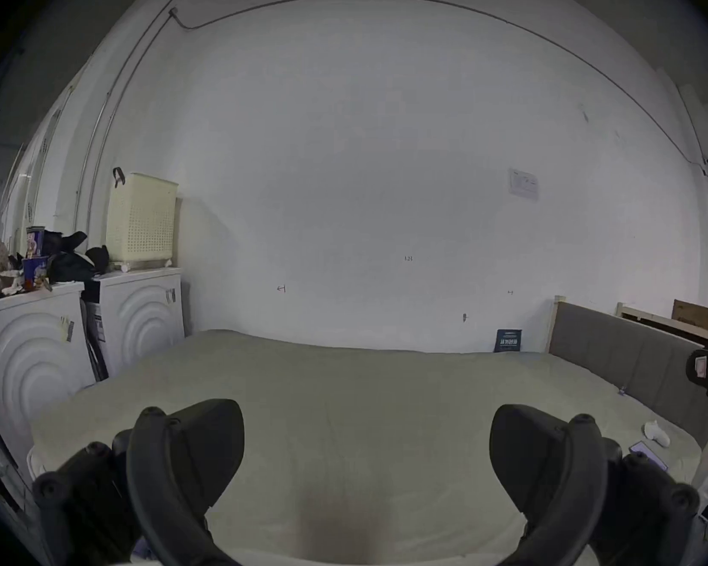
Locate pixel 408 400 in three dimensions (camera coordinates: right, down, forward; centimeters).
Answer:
(17.0, 37.6, 70.3)

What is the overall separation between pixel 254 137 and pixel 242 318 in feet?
3.39

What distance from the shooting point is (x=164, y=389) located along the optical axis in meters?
0.57

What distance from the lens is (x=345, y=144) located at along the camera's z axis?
3.769 feet

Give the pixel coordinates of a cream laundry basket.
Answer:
(140, 223)

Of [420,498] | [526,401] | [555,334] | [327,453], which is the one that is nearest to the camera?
[420,498]

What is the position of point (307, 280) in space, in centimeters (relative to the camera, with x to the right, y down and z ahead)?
(-23.4, -1.2, 122.3)

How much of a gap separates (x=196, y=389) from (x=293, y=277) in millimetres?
727

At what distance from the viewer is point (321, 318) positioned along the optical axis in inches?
48.50

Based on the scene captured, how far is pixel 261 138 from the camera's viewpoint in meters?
1.17

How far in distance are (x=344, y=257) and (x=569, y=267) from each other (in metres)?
1.36

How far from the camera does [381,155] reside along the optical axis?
114.1 cm

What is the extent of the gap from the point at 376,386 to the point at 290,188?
3.373ft

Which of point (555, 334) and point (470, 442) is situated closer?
point (470, 442)

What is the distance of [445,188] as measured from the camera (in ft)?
3.72

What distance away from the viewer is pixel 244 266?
4.072 ft

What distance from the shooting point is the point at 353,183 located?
3.825ft

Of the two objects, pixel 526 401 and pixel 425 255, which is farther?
pixel 425 255
